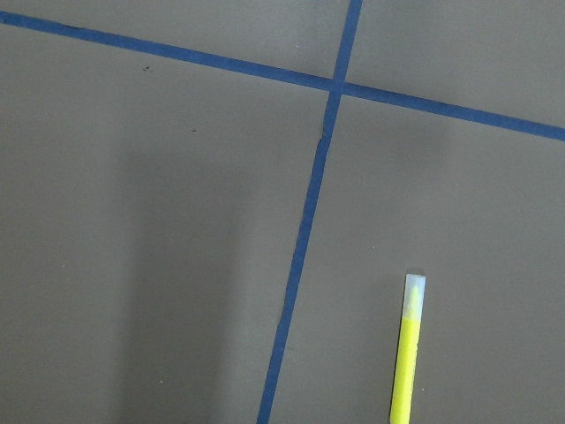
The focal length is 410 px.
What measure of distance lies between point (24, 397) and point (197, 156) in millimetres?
261

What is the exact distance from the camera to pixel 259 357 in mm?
351

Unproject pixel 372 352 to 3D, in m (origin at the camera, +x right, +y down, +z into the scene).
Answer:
(0.076, 0.121, 0.349)

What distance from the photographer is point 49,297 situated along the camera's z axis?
13.87 inches

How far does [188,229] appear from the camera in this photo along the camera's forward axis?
0.347 meters

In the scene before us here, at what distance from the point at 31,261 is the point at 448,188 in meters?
0.361

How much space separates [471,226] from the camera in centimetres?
34.2

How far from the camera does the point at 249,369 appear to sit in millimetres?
352

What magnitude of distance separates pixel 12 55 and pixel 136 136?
4.94 inches

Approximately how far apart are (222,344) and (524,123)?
0.314m

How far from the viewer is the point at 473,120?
1.107 ft

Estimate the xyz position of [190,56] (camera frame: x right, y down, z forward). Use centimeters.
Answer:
(-7.8, -12.9, 34.0)

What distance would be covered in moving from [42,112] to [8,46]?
2.47 inches

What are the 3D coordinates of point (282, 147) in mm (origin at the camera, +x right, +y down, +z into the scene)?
(-1, -53, 342)

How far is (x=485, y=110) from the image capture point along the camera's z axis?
13.27 inches

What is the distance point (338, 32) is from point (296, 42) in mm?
36

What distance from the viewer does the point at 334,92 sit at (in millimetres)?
339

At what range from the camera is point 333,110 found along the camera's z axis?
13.38 inches
